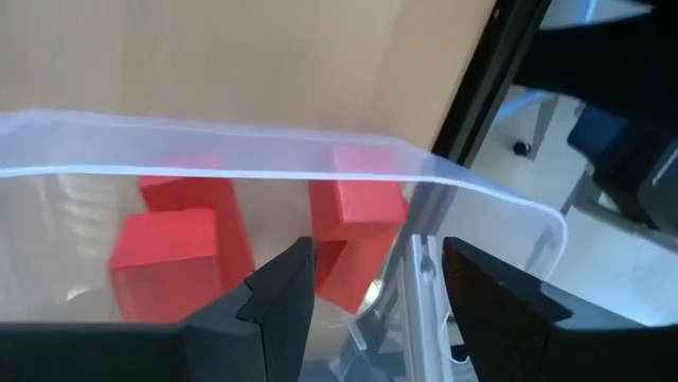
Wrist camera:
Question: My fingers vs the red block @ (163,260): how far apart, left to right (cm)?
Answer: Probably 6.4 cm left.

